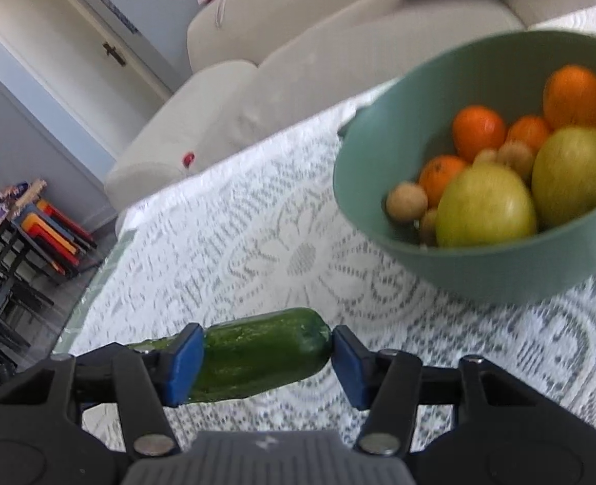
Question: Could you check which is nearer to the camera, the point at (481, 243) or the point at (521, 94)?
Answer: The point at (481, 243)

Question: Is the point at (233, 63) at a shallower depth than the point at (353, 278)?
Answer: No

Question: Camera distance of the point at (162, 133)?
Answer: Around 95.1 cm

Question: please estimate depth for the point at (213, 79)
Answer: Around 112.7 cm

